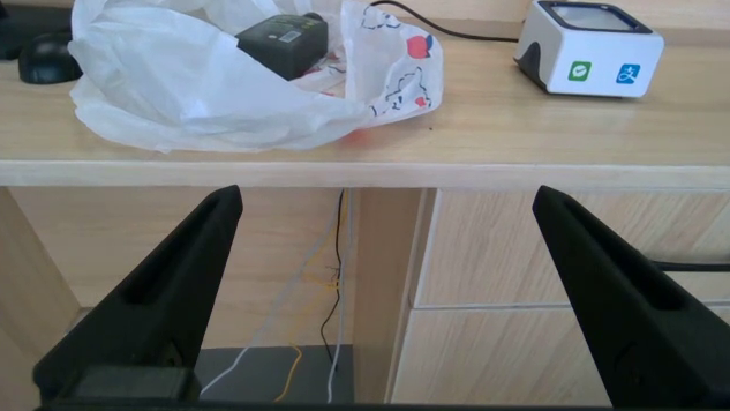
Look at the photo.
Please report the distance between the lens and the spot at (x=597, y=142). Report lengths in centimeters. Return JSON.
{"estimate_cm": 28.8}
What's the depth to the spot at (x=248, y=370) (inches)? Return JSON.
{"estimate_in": 39.9}
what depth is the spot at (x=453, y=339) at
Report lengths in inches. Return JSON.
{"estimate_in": 15.9}
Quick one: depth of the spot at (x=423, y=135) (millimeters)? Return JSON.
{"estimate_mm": 283}
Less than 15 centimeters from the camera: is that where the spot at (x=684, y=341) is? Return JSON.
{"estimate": true}
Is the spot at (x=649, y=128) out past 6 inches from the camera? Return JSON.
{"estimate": true}
